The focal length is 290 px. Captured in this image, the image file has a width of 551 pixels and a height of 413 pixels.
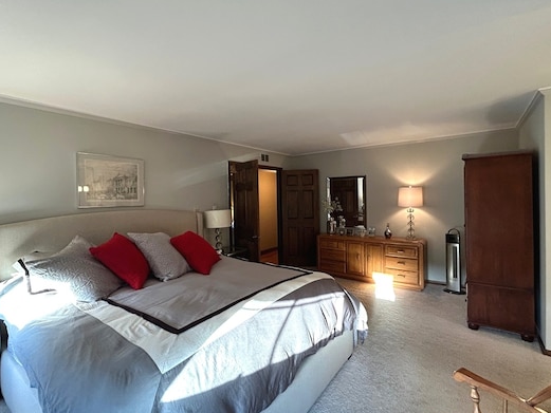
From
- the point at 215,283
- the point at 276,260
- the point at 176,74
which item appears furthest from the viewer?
the point at 276,260

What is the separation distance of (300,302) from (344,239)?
3161 millimetres

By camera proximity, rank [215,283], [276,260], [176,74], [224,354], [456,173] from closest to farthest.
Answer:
1. [224,354]
2. [176,74]
3. [215,283]
4. [456,173]
5. [276,260]

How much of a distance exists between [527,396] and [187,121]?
3.87 metres

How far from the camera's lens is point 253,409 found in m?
1.40

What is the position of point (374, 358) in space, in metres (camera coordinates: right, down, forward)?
(0.87, 1.36, 2.66)

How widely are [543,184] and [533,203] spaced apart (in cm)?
30

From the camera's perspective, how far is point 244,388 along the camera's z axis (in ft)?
4.58

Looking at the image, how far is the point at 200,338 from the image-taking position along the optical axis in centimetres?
147

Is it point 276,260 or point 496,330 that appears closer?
point 496,330

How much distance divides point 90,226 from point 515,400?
325 cm

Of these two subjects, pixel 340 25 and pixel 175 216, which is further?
pixel 175 216

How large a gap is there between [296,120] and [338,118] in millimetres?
495

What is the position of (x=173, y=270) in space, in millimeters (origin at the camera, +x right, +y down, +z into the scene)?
(-961, 604, 2620)

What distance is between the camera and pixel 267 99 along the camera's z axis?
8.73 ft

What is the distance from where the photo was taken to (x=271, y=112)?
3.06 metres

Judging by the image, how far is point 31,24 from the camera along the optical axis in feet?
4.39

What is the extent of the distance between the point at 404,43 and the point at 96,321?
2.47m

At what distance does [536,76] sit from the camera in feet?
7.77

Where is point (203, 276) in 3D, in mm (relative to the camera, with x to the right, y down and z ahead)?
(-688, 656, 2657)

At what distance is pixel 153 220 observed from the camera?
3.36 meters

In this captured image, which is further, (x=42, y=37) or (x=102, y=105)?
(x=102, y=105)

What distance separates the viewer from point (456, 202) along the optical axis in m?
4.63
